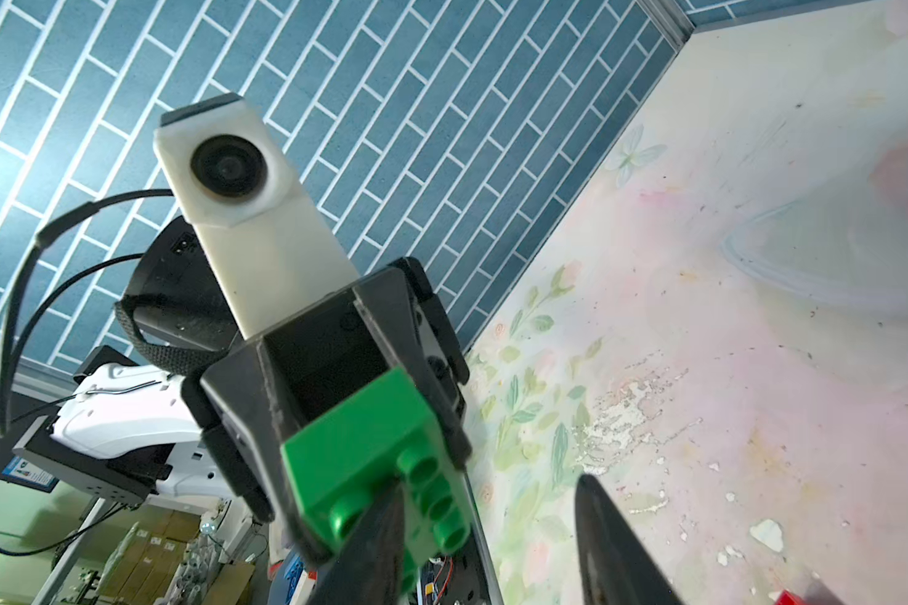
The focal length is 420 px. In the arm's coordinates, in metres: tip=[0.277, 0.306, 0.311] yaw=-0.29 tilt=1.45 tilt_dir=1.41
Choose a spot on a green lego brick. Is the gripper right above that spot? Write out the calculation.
Green lego brick: at (376, 440)
Going straight down, the gripper lands at: (481, 492)
Offset right in the image ~ -0.002 m
Offset up in the image ~ 0.002 m
Image right, in the arm's axes = (cos(yaw), sin(yaw)) = (cos(-0.29), sin(-0.29)) = (0.958, -0.286)
Image up, in the arm's axes = (-sin(yaw), cos(yaw)) = (0.286, 0.958)
Move = offset right * image right + offset up * image up = -0.002 * (0.958, -0.286) + 0.002 * (0.286, 0.958) = (-0.001, 0.002) m
Goal = tip + move = (0.277, 0.306) + (-0.001, 0.002) = (0.276, 0.308) m
Length of the move = sqrt((-0.001)**2 + 0.002**2) = 0.002 m
Lined up (within 0.02 m)? 0.002 < 0.02, so yes
